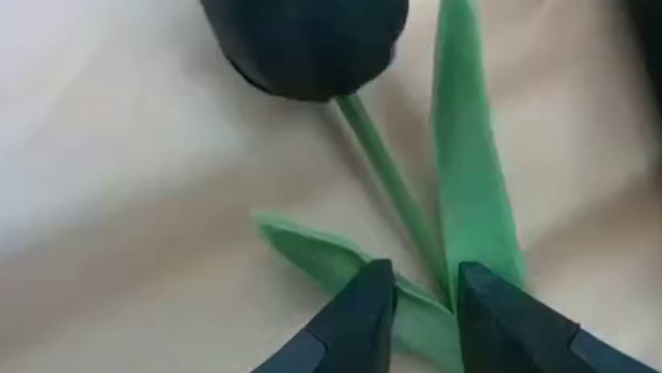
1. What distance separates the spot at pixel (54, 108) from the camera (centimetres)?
8.9 centimetres
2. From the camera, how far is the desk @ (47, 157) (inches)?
3.5 inches
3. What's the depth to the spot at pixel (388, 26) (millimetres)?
88 millimetres
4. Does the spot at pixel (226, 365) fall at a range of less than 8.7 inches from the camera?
Yes
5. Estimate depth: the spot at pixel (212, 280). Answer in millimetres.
94 millimetres
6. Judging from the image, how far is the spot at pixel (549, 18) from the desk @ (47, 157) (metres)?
0.101 metres
